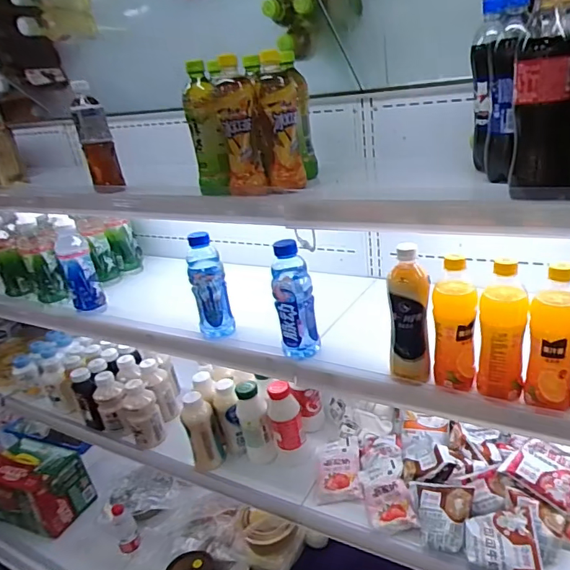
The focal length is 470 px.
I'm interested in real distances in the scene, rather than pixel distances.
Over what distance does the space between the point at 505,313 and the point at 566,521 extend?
1.265ft

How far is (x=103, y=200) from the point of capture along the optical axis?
1286 millimetres

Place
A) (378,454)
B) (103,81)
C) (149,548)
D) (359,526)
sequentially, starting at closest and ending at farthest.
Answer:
1. (359,526)
2. (378,454)
3. (149,548)
4. (103,81)

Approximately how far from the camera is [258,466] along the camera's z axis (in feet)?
3.297

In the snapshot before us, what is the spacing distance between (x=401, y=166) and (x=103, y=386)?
821 millimetres

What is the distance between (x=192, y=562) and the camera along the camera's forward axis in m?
1.205

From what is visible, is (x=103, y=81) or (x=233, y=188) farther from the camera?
(x=103, y=81)

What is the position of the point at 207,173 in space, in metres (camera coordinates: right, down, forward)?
(-0.129, -0.190, 0.834)

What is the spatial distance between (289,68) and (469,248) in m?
0.492

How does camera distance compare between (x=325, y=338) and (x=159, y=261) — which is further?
(x=159, y=261)

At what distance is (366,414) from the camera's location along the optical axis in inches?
39.27

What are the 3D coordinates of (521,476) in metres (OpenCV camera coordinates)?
(0.392, 0.318, 0.741)

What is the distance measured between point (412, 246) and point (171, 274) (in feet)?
2.795

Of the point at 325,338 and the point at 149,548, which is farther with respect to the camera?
the point at 149,548

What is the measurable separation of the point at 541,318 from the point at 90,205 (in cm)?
108.2

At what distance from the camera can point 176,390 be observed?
123.4cm

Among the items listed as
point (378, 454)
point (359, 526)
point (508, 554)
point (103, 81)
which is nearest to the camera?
point (508, 554)

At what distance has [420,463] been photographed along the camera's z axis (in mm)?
835

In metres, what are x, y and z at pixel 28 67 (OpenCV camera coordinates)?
(-0.760, -0.649, 1.517)

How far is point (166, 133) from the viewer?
142.8 cm

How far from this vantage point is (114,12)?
1.508 m

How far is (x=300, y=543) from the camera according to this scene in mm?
1161

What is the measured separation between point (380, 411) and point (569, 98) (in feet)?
2.290
